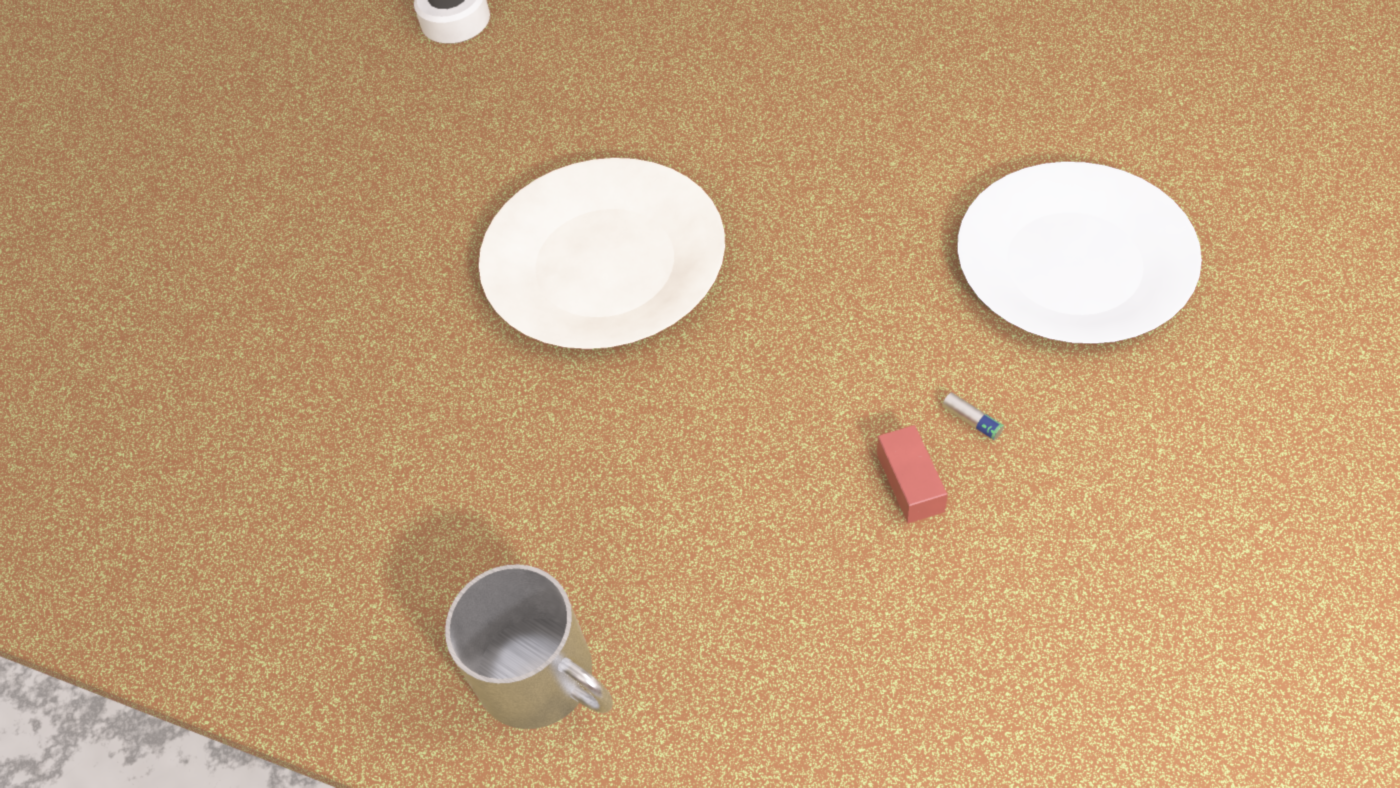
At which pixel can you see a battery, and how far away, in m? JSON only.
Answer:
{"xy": [973, 416], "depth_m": 1.017}

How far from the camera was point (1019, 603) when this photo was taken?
0.940m

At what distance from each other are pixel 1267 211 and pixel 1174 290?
0.140 metres

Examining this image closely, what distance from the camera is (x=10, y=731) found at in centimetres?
184.1

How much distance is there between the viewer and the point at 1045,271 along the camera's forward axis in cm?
110.2

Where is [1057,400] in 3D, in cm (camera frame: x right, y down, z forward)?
(28.7, 0.5, 103.4)

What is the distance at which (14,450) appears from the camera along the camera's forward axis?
3.609 feet

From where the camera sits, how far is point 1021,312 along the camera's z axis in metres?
1.068

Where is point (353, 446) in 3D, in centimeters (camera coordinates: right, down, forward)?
(-28.8, 4.4, 107.1)

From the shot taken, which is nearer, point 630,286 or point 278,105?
point 630,286

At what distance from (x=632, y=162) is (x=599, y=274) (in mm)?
122

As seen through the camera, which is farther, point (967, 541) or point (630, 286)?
point (630, 286)

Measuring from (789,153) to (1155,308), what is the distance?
1.195 ft

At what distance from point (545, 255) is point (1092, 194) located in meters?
0.489

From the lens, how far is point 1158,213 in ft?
3.644

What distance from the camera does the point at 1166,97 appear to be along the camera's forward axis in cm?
120.9

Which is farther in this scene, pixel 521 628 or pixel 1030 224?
pixel 1030 224

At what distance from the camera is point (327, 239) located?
120.5cm
